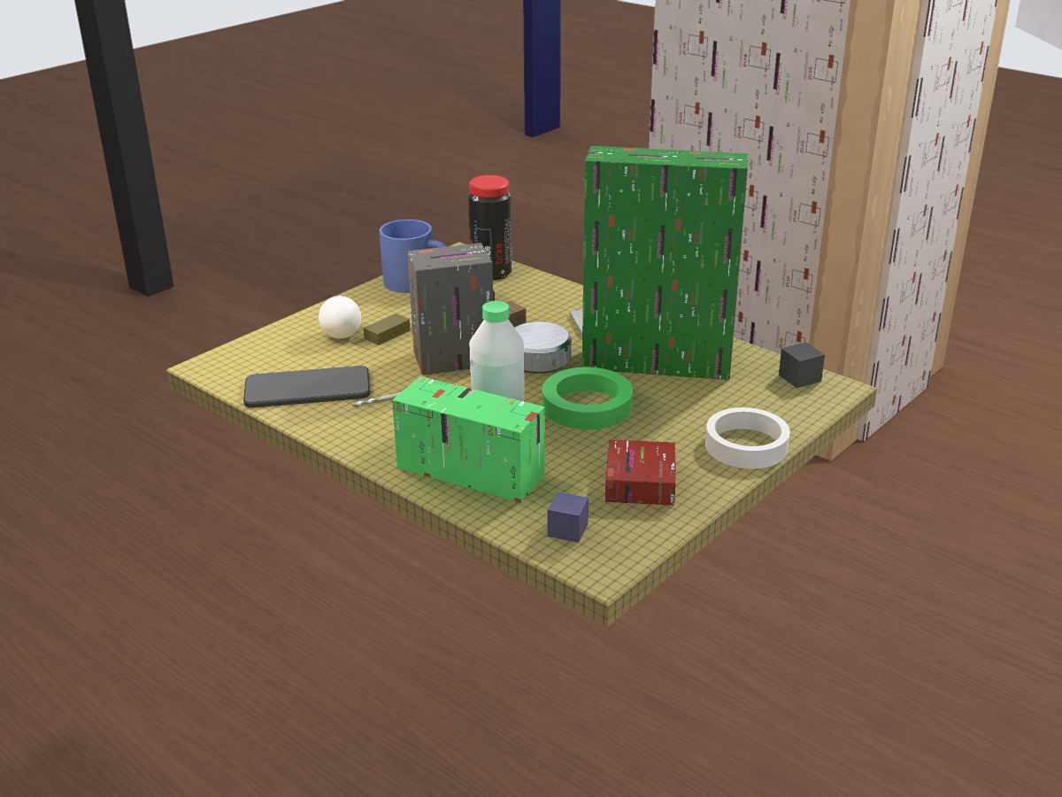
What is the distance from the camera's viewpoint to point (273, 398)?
58.76 inches

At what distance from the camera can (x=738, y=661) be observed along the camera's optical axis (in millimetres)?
2183

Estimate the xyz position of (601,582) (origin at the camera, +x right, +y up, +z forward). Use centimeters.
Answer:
(6.9, -18.0, 119.5)

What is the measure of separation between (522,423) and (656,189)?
1.138 feet

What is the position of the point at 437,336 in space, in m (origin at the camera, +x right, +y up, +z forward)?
(-0.118, 0.079, 1.535)

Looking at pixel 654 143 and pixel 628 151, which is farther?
pixel 654 143

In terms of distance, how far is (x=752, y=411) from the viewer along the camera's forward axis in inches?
56.17

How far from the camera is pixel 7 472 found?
107.63 inches

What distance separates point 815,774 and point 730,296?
89.5 cm

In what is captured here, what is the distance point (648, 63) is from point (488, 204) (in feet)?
13.671

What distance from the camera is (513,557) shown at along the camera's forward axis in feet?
4.055

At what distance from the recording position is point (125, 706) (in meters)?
2.101

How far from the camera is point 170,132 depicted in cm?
483.1

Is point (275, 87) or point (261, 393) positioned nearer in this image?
point (261, 393)

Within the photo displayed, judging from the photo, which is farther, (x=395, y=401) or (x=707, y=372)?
(x=707, y=372)

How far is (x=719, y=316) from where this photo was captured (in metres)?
1.498

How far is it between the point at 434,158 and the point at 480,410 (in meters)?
3.374
